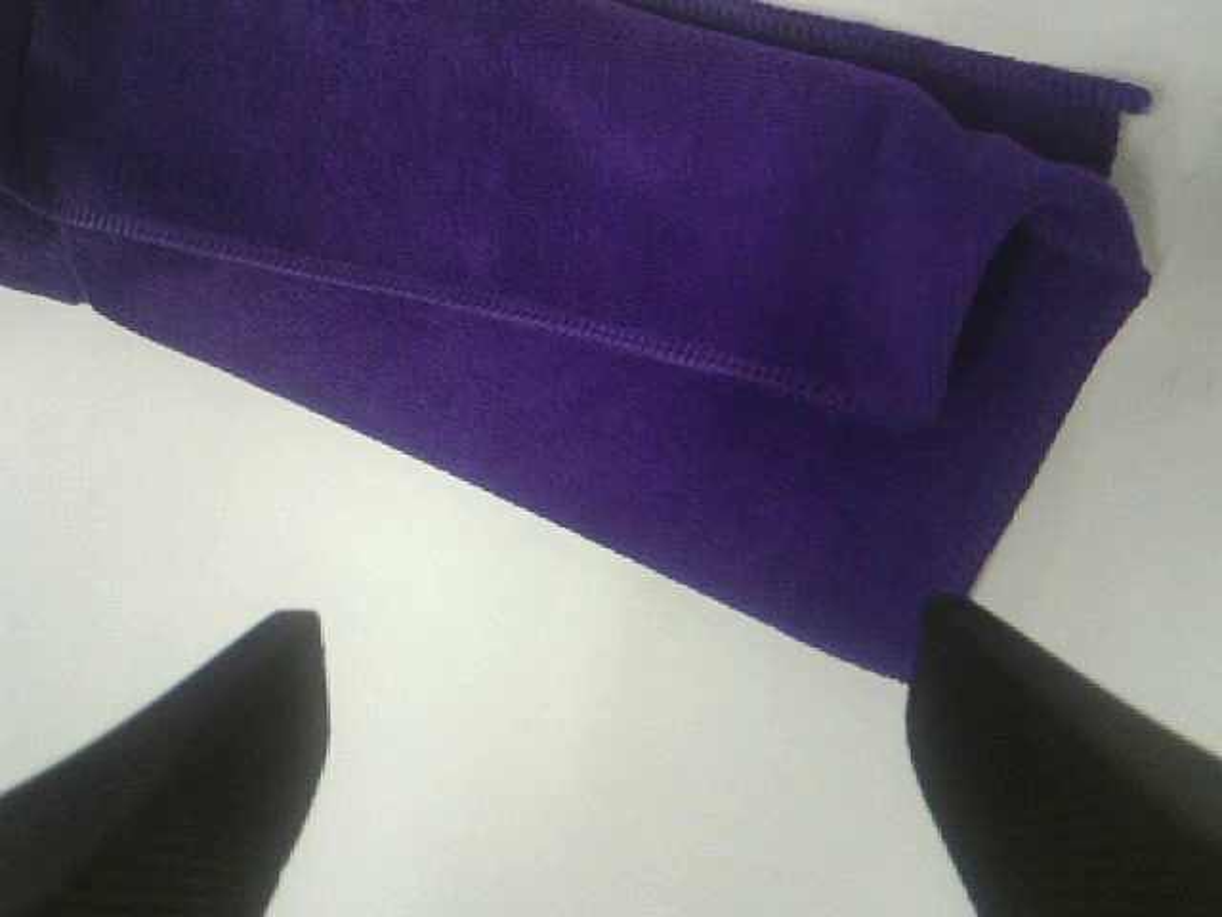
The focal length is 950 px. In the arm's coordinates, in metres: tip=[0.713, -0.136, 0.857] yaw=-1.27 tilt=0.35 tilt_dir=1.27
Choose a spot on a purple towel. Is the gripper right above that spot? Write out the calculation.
Purple towel: at (749, 287)
Going straight down, the gripper lands at: (728, 497)
Error right in the image ≈ 0.002 m
Error up in the image ≈ 0.047 m
Image right, in the arm's axes = (cos(yaw), sin(yaw)) = (cos(-1.27), sin(-1.27)) = (0.296, -0.955)
Image up, in the arm's axes = (-sin(yaw), cos(yaw)) = (0.955, 0.296)
Move = error right * image right + error up * image up = 0.002 * (0.296, -0.955) + 0.047 * (0.955, 0.296) = (0.045, 0.012) m
Goal = tip + move = (0.713, -0.136) + (0.045, 0.012) = (0.758, -0.124) m
Distance to move = sqrt(0.045^2 + 0.012^2) = 0.047 m
Lined up (within 0.02 m)? 0.047 >= 0.02, so no
